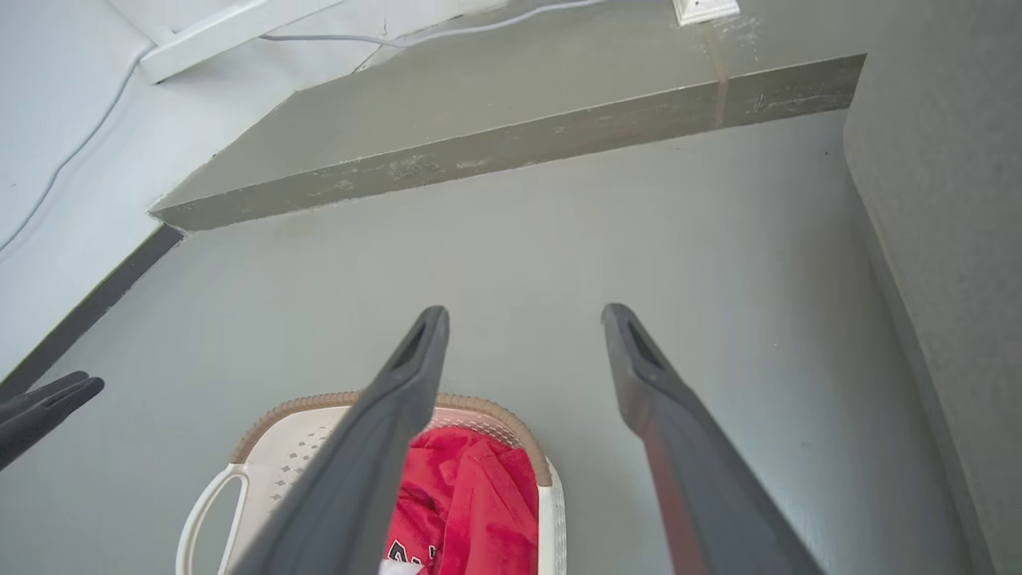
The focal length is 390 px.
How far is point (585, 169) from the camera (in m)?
0.515
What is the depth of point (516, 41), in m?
0.585
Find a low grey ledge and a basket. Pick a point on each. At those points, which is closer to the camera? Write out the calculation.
Low grey ledge: at (511, 144), depth ≈ 52.4 cm
Basket: at (319, 400), depth ≈ 32.7 cm
Comparison: 32.7 < 52.4
Closer: basket
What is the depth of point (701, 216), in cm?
43.0
